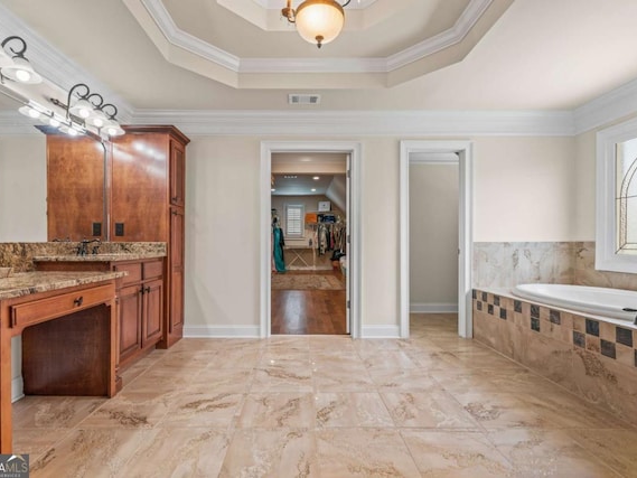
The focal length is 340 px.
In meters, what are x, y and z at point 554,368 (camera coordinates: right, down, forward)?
(1.64, 0.90, 2.39)

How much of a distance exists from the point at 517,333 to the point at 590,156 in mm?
1941

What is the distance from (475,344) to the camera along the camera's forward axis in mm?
3259

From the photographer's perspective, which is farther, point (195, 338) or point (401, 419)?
point (195, 338)

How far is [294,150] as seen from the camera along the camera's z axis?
3463 mm

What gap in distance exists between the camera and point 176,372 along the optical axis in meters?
2.54

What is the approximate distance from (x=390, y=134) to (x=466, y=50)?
1149 mm

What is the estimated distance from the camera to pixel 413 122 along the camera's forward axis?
11.3ft

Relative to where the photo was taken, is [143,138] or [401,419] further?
[143,138]

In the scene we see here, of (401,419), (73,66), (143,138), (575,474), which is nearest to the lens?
(575,474)

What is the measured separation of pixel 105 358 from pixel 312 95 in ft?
8.24

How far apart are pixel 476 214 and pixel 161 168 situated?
304 centimetres

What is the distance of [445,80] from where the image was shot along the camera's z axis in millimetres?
2737

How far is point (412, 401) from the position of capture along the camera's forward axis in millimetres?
2103

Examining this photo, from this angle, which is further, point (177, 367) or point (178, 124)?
point (178, 124)

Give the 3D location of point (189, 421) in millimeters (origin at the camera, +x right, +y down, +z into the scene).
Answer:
(-701, 993, 1859)

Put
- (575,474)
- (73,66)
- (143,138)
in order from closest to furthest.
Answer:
1. (575,474)
2. (73,66)
3. (143,138)

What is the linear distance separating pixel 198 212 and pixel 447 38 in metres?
2.60

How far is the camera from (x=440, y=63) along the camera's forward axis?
8.37ft

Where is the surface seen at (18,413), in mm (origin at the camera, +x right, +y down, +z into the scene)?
(-1701, 989, 1928)

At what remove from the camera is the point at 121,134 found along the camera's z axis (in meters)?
2.97

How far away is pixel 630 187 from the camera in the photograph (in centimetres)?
305

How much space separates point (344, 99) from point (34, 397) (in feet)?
10.3
